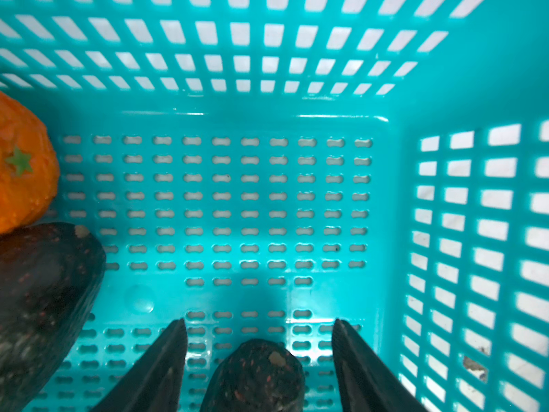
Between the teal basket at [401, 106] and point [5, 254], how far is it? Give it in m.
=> 0.180 m
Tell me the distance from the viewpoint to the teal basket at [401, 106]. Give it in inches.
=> 4.5 in
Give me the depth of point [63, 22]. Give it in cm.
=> 6.7 cm
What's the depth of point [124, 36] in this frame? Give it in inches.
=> 2.9 in
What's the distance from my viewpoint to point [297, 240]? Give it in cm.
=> 13.0 cm
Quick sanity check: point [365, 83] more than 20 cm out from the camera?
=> Nope
